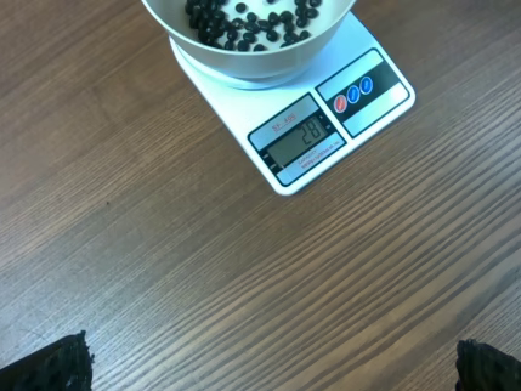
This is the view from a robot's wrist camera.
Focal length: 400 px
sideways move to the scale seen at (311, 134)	2 cm to the right
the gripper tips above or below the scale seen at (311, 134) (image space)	below
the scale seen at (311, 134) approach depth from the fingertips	26 cm
